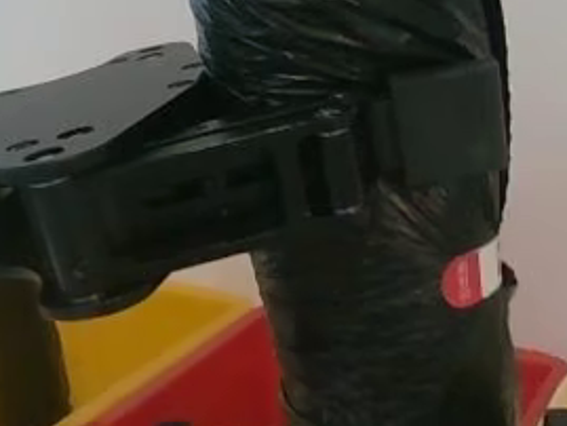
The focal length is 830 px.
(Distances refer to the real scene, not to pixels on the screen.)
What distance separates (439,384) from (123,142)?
7.5cm

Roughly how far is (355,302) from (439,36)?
4.9cm

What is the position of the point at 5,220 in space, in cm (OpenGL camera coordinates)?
(-4.9, -0.1, -14.8)

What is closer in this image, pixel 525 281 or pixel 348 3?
pixel 348 3

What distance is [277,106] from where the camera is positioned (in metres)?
0.139

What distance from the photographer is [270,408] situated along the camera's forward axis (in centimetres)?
48.6

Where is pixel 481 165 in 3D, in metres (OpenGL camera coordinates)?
(0.033, 0.008, -0.139)

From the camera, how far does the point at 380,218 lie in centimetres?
14.2

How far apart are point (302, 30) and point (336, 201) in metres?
0.028

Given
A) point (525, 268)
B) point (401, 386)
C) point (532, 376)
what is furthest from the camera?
point (525, 268)

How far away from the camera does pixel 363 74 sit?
137 millimetres

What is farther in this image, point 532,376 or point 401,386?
point 532,376

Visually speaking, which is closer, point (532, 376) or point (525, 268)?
point (532, 376)

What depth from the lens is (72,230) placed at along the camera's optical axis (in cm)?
12.8

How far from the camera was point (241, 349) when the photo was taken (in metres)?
0.457

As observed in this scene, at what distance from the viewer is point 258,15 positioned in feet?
0.451

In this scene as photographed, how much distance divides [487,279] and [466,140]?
0.032 m

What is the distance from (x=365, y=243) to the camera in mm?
145

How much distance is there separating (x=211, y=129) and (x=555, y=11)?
0.343 metres

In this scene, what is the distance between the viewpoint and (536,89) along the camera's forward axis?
44.6cm

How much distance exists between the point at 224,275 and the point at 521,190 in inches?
8.83

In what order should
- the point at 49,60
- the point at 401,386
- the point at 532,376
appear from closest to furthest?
the point at 401,386 → the point at 532,376 → the point at 49,60

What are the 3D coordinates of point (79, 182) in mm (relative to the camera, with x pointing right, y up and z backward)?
(-30, 4, -127)
